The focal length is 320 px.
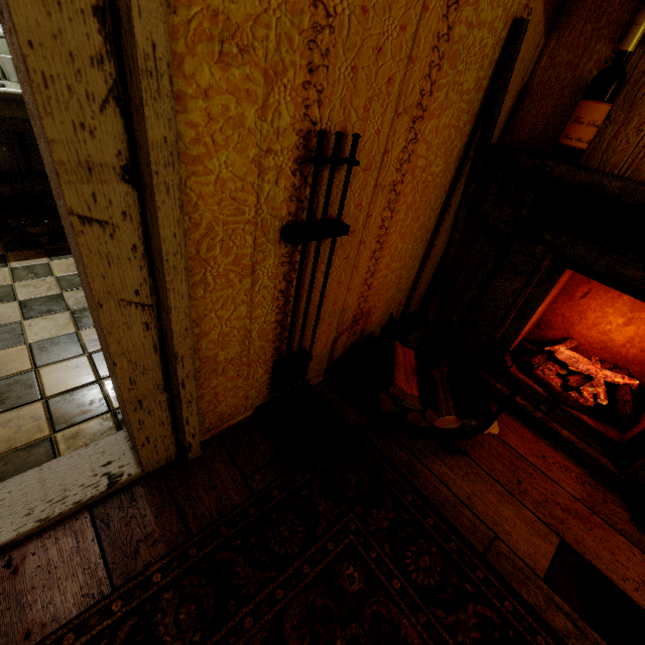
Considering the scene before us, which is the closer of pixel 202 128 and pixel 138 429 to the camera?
pixel 202 128

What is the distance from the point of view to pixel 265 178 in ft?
2.90

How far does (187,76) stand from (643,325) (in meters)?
2.38

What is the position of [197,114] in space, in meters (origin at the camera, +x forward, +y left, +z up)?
(0.69, 0.27, 0.45)

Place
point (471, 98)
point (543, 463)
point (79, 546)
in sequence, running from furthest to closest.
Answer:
point (543, 463) > point (471, 98) > point (79, 546)

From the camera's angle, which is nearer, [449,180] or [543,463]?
[449,180]

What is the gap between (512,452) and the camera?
165 cm

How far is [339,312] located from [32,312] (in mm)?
1733

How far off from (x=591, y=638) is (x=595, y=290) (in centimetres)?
164

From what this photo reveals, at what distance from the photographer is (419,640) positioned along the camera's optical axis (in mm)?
1005

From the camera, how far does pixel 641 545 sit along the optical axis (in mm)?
1386

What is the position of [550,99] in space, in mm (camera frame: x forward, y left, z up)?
(1413, -1000, 978)

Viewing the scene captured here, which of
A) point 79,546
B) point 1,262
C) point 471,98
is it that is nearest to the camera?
point 79,546

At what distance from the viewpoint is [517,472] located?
5.13 ft

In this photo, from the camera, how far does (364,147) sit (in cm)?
105

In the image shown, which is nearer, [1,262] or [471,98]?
[471,98]

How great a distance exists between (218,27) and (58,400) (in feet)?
5.10

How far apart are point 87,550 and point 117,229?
104cm

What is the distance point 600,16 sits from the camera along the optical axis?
4.06 ft

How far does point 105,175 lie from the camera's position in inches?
25.2

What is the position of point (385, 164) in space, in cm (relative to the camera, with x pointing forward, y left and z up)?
(116, -23, 57)

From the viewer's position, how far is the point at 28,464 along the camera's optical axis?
1207 millimetres

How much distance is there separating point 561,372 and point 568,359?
0.12m
